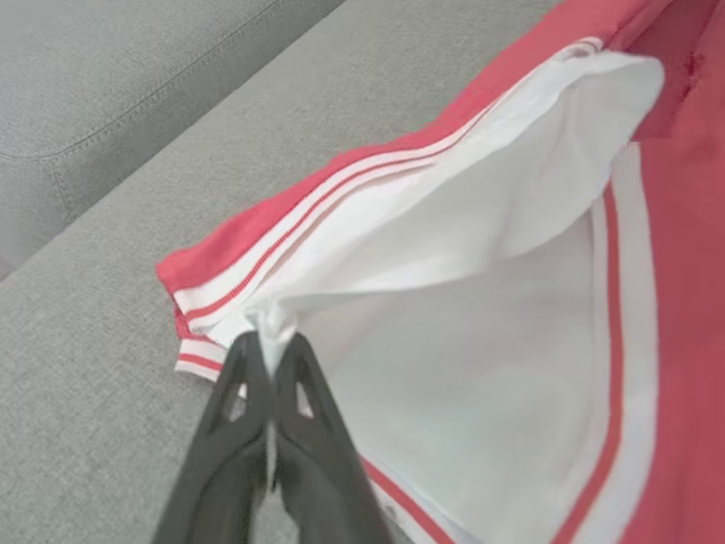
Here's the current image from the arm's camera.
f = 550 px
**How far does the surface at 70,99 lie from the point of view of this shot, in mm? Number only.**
450

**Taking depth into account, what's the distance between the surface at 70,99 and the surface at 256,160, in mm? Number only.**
274

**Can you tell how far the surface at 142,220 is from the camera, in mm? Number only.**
275

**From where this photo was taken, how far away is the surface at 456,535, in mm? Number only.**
148

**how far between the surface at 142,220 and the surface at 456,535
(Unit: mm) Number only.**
212

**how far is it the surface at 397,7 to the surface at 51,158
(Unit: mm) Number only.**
296

